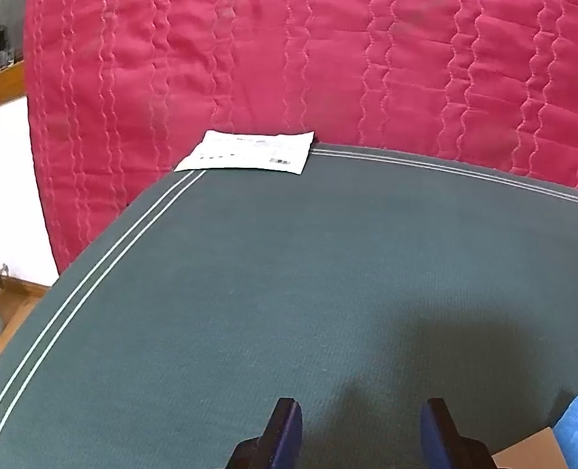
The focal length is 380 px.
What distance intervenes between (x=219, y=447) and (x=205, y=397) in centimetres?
2.9

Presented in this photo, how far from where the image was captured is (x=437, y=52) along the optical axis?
0.393 meters

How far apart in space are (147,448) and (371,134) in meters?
0.420

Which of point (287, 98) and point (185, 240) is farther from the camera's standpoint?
point (287, 98)

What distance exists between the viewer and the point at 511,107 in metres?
0.392

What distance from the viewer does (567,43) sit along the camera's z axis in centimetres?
32.8

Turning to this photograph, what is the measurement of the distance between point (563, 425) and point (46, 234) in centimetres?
89.9

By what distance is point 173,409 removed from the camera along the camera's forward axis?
0.544 ft

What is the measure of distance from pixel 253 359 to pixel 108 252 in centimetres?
16.9

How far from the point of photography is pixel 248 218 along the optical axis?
32.0cm

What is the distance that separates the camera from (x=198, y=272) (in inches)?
10.22

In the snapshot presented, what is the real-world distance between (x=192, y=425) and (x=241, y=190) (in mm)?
246

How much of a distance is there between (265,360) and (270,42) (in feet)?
1.315

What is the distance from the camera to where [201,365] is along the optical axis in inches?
7.47

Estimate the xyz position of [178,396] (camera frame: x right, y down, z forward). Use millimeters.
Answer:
(-59, 78, 173)

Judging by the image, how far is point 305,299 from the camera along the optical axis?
0.763 ft

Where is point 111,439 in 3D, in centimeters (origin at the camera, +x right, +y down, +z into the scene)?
(-9.2, 9.2, 15.0)

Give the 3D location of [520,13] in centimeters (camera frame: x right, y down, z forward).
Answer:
(24.9, -28.3, 33.5)

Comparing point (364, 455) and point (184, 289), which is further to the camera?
point (184, 289)

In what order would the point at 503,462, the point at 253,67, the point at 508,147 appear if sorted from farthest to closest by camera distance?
the point at 253,67 > the point at 508,147 > the point at 503,462

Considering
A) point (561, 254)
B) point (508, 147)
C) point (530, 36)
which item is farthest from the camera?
point (508, 147)

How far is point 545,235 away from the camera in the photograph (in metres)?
0.297

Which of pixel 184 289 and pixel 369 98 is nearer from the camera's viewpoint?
pixel 184 289
